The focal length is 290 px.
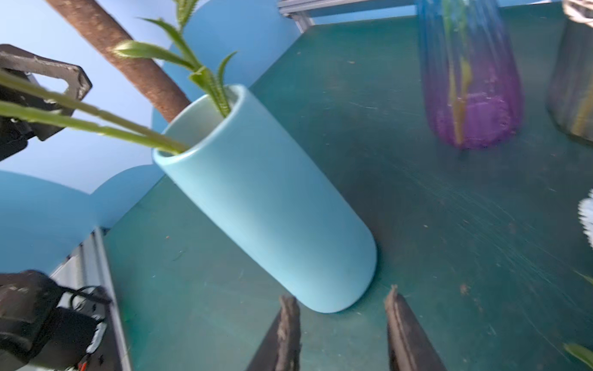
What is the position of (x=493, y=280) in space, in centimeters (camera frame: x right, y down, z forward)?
(17.4, 7.8, 24.2)

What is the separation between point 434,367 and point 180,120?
0.216 m

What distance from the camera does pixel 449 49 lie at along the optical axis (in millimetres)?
251

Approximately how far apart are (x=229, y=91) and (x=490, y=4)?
9.41 inches

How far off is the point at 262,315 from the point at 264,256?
0.142 meters

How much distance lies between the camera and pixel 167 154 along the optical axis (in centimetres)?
19.0

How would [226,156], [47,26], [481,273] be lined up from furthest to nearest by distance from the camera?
[47,26] > [481,273] > [226,156]

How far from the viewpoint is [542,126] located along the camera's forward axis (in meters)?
0.291

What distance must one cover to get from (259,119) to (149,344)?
1.210ft

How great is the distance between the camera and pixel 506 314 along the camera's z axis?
225 millimetres

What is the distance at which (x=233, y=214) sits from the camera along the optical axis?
20.9 cm

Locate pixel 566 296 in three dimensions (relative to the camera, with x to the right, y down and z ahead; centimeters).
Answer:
(21.1, 8.2, 20.8)

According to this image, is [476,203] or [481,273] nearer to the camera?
[481,273]

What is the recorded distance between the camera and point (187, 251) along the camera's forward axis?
50.9 cm

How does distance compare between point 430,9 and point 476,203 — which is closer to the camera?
point 430,9

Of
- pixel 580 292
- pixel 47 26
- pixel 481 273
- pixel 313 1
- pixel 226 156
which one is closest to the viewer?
pixel 226 156

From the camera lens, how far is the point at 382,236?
1.073ft

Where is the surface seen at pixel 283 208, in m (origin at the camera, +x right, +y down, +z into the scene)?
(-0.008, 0.014, 0.219)

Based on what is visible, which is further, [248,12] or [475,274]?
[248,12]

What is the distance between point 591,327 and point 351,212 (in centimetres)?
19.7

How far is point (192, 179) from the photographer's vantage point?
0.616 ft

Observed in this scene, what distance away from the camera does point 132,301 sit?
1.673 ft
